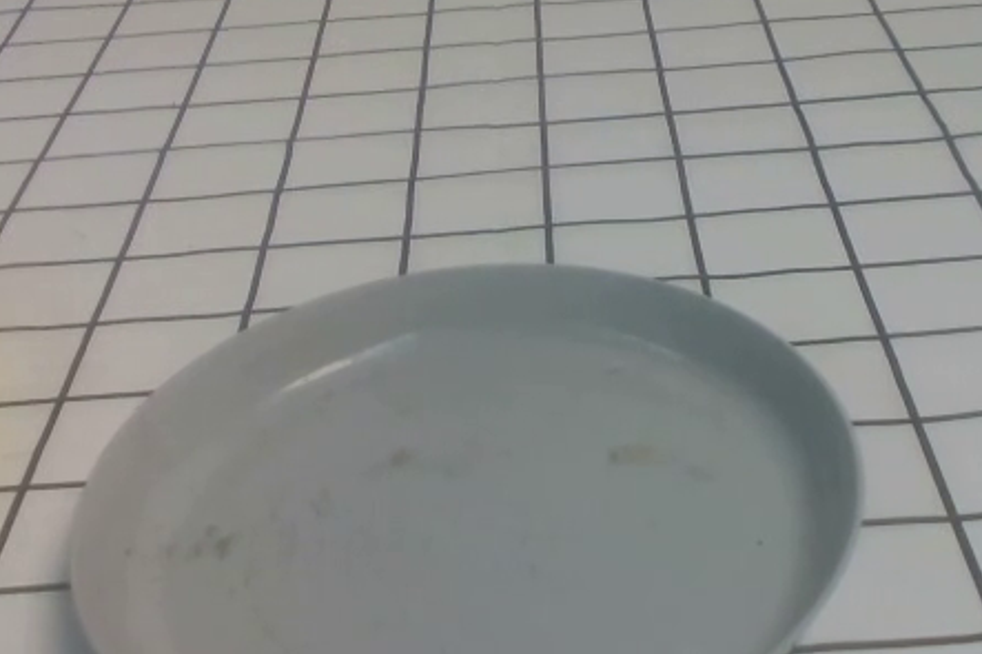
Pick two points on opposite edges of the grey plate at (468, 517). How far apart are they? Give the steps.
Actual size ≈ 18.5 cm
Opposite edges: (70, 571), (858, 505)
Size in the image = √((858 − 70)² + (571 − 505)²) = 791 px
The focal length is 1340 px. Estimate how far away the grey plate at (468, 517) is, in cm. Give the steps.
Depth = focal length × actual size ÷ size in the image = 1340 × 18.5 ÷ 791 = 31.3 cm
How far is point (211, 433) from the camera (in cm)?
36.6
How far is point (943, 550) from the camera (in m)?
0.322
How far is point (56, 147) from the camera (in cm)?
51.8
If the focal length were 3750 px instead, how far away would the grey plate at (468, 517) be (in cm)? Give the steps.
Depth = focal length × actual size ÷ size in the image = 3750 × 18.5 ÷ 791 = 87.7 cm
